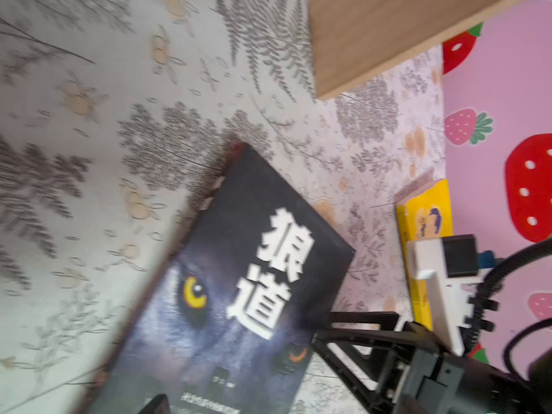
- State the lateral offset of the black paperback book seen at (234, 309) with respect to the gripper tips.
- left 4.0 centimeters
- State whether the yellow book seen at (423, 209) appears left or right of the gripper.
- right
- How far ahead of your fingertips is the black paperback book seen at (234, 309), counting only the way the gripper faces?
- around 10.8 centimeters
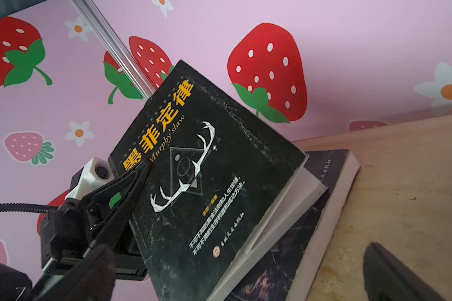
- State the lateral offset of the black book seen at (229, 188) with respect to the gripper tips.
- left 0.8 centimeters
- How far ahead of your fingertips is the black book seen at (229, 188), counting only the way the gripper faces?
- around 7.7 centimeters
